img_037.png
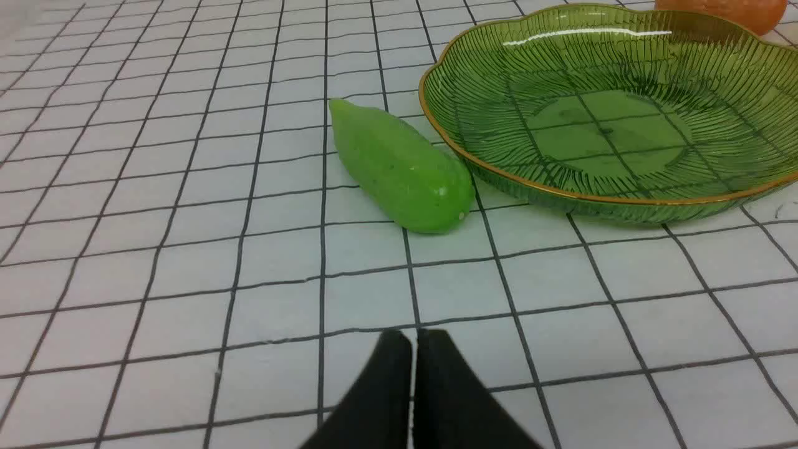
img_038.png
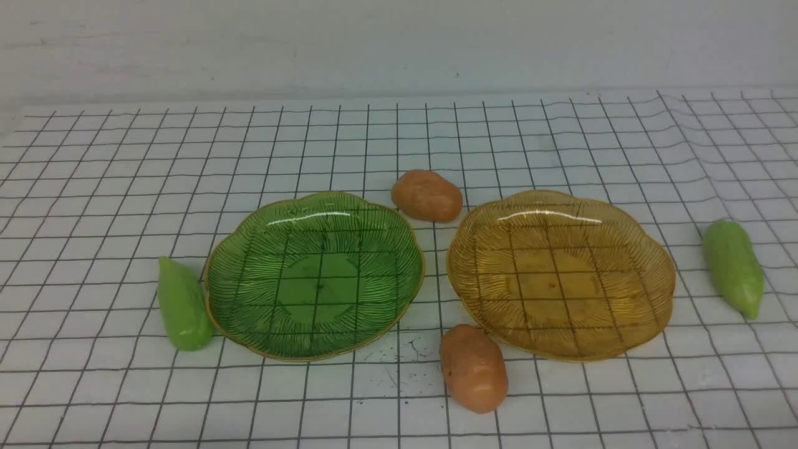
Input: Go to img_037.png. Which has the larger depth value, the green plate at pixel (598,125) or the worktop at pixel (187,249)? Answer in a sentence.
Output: Between the green plate at pixel (598,125) and the worktop at pixel (187,249), the more distant from the lens is the green plate.
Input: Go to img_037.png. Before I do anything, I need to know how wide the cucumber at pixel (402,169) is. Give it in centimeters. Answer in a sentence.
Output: Side to side, the width of the cucumber at pixel (402,169) is about 4.8cm.
